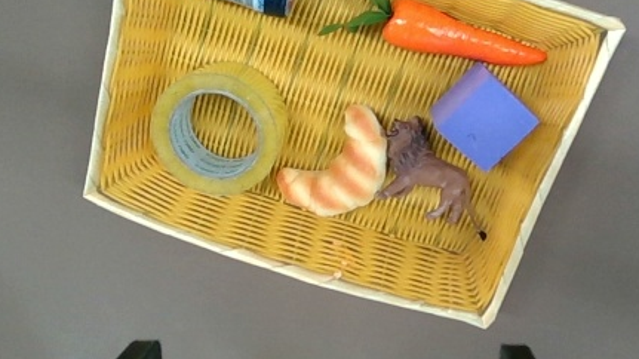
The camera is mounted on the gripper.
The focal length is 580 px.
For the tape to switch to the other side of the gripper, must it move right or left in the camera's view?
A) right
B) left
A
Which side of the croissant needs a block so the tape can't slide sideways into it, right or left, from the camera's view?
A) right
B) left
B
